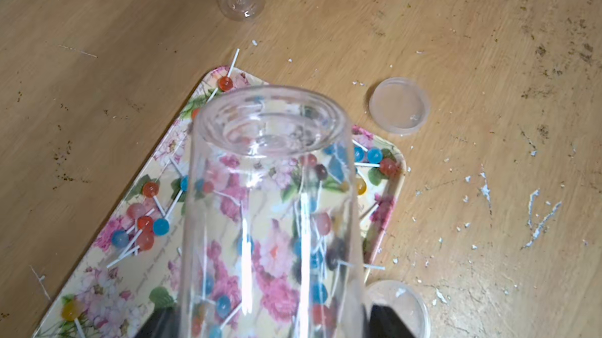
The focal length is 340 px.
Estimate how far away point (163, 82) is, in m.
0.361
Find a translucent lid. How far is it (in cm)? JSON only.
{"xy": [397, 100], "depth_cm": 34.3}
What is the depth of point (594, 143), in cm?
32.1
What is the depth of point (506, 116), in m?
0.334
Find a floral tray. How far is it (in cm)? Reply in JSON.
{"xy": [108, 298], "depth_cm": 28.0}
